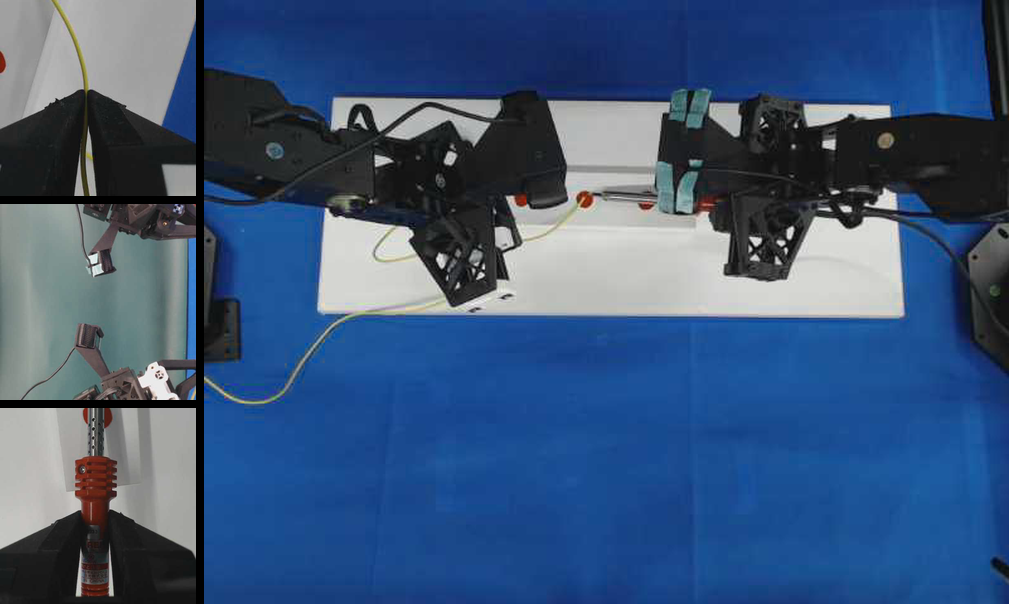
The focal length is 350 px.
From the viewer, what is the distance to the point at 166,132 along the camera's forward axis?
0.09 metres

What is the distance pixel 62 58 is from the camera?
21.1cm

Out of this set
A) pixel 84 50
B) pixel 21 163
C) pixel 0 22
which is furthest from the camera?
pixel 84 50

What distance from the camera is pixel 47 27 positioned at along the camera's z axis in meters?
0.19

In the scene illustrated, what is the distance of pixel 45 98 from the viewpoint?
8.34 inches

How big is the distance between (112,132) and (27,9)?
111 millimetres

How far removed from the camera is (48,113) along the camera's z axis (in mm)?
113

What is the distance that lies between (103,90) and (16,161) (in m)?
0.15

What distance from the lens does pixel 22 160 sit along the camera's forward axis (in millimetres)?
73

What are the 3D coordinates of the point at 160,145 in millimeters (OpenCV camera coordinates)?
(14, 11, 81)

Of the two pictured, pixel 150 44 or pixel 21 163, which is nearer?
pixel 21 163

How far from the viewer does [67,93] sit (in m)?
0.21

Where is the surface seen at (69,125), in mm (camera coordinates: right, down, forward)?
(-9, 9, 110)

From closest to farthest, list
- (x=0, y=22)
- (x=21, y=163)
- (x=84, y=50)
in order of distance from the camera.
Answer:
1. (x=21, y=163)
2. (x=0, y=22)
3. (x=84, y=50)

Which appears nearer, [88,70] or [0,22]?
[0,22]

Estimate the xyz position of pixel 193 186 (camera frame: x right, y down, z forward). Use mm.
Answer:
(19, 17, 69)

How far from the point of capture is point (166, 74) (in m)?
0.22

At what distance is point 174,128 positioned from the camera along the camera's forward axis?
231mm

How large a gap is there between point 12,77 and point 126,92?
7.2 cm

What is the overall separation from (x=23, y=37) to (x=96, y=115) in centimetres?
8.7

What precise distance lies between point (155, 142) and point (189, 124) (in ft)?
0.51

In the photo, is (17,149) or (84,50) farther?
(84,50)

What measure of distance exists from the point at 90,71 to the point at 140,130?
0.12 meters
